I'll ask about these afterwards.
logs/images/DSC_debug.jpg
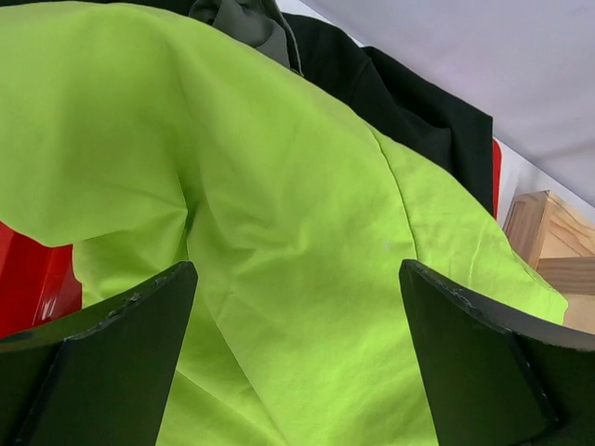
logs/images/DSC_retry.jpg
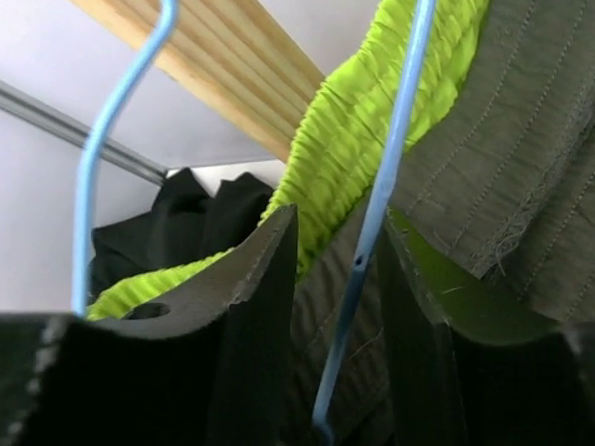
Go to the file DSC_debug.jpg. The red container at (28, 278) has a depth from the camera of 270 mm.
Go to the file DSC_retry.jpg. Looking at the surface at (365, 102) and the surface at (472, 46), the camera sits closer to the surface at (365, 102).
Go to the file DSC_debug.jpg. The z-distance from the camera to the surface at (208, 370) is 203 mm.
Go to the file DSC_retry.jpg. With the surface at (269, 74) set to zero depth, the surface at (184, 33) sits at -37 mm.
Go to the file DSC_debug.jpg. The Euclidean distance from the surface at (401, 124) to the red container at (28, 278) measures 296 mm.
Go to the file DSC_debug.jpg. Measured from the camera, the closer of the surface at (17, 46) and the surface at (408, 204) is the surface at (17, 46).
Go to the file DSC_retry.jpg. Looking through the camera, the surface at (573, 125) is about 166 mm away.
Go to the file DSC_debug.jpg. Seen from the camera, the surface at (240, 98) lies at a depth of 175 mm.
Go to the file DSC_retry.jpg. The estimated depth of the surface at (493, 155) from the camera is 178 mm.
